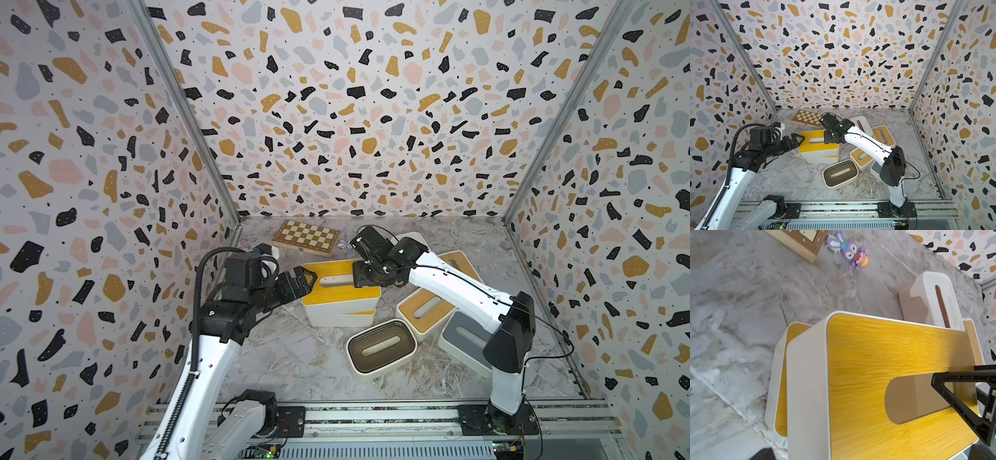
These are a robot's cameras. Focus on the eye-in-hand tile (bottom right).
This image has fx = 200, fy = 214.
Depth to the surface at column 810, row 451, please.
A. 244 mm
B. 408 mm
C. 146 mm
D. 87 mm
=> C
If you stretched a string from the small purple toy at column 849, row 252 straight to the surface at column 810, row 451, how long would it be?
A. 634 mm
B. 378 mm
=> B
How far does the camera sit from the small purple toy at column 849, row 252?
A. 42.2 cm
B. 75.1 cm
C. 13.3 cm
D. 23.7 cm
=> A
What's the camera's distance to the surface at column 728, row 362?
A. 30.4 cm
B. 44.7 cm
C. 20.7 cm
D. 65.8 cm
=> A
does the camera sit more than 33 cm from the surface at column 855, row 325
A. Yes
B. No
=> B
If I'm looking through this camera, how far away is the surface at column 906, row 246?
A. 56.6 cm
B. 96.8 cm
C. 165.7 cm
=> A
